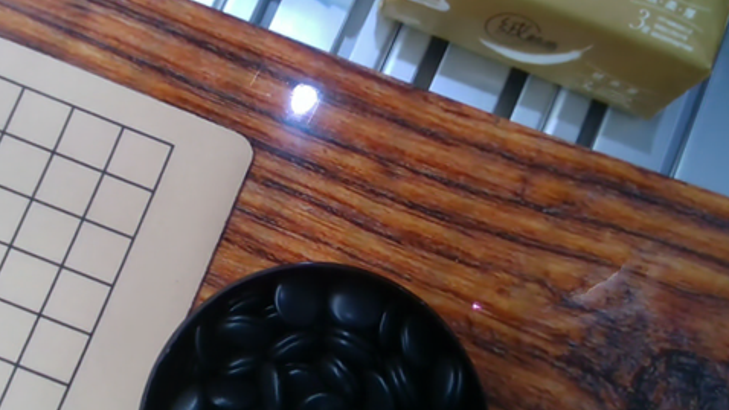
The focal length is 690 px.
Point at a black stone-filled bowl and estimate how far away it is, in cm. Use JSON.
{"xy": [313, 352], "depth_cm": 25.9}
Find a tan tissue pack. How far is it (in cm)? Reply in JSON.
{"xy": [621, 43], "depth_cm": 27.3}
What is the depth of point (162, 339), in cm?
29.7
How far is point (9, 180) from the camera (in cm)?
30.3
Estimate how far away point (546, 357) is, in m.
0.303
